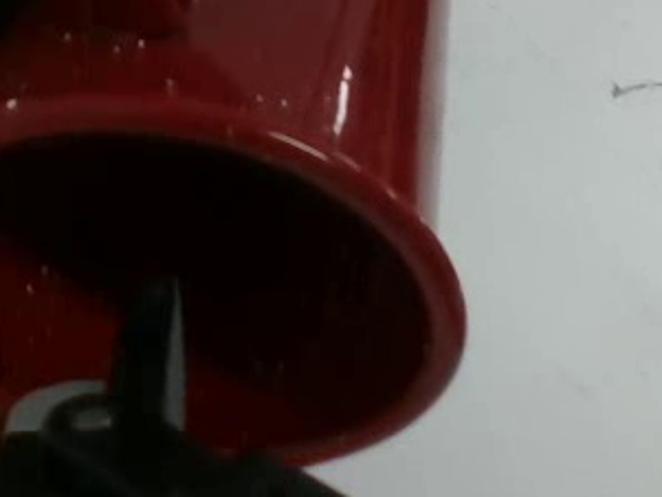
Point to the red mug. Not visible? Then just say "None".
(x=271, y=84)
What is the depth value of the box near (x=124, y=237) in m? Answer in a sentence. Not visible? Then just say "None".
None
